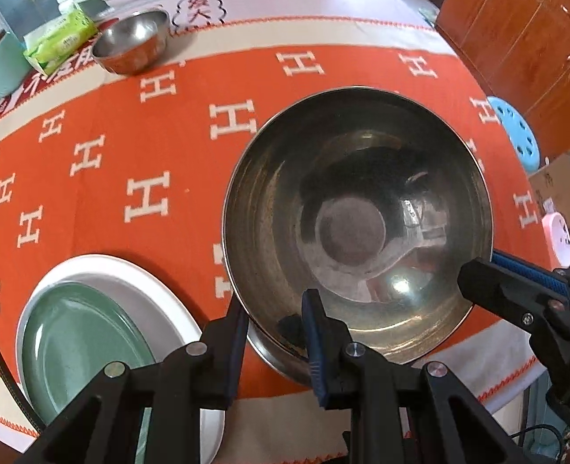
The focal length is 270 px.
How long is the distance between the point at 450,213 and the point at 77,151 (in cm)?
35.7

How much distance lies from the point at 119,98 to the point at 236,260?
0.294 m

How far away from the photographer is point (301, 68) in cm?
27.9

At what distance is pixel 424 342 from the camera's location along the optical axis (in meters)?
0.107

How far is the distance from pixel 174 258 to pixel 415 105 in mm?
205

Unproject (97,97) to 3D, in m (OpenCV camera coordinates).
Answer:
(-0.244, -0.178, 0.263)

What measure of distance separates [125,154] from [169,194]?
3.04 inches

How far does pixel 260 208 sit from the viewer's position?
128 millimetres

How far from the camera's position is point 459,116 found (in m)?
0.274

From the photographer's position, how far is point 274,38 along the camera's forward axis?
0.295 metres

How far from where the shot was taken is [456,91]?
0.945ft

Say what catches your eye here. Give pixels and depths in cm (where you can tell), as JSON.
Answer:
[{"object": "mint cup", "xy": [1, 62]}, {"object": "white plate", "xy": [167, 297], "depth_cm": 18.8}, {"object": "green plate", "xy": [74, 341], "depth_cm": 17.5}, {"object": "green tissue pack", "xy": [61, 35]}, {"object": "blue stool", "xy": [513, 133]}, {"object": "small steel bowl", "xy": [132, 40], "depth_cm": 25.3}]

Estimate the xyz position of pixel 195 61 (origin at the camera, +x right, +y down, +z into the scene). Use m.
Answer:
(-0.109, -0.214, 0.279)

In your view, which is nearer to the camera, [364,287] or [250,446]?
[364,287]

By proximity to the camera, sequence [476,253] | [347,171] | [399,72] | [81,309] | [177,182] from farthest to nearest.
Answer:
[399,72], [177,182], [81,309], [347,171], [476,253]

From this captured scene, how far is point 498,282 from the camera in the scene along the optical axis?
0.272ft

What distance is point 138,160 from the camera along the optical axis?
0.238 meters

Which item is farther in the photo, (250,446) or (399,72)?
(399,72)
